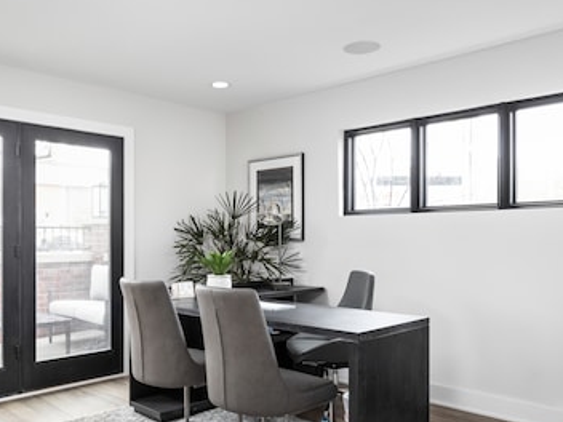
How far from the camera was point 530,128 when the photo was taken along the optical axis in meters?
3.90

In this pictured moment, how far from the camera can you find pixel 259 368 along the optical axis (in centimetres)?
249

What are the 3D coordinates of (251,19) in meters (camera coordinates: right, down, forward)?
(-0.19, -1.14, 3.37)

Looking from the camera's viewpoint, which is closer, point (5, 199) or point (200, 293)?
point (200, 293)

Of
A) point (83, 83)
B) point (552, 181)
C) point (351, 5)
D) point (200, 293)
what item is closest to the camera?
point (200, 293)

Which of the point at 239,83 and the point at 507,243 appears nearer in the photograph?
the point at 507,243

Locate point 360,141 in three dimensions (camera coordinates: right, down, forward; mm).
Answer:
(667, -591, 4831)

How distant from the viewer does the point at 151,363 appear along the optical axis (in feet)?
10.1

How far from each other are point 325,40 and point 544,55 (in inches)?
55.2

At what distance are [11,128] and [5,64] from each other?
0.47 m

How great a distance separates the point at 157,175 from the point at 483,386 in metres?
3.24

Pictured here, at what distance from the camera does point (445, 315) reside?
163 inches

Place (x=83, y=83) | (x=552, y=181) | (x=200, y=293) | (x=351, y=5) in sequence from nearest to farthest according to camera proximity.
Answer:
(x=200, y=293) < (x=351, y=5) < (x=552, y=181) < (x=83, y=83)

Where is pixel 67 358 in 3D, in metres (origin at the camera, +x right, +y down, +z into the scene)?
(-1.75, 1.21, 4.31)

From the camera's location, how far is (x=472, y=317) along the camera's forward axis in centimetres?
399

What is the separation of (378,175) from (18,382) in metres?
3.31

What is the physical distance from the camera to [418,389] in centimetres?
282

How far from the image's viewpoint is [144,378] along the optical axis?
311cm

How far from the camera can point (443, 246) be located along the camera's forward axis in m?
4.16

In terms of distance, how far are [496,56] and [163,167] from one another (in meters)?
2.91

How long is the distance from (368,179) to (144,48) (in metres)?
2.11

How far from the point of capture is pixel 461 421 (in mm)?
3724

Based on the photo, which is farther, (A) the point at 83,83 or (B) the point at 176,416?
(A) the point at 83,83
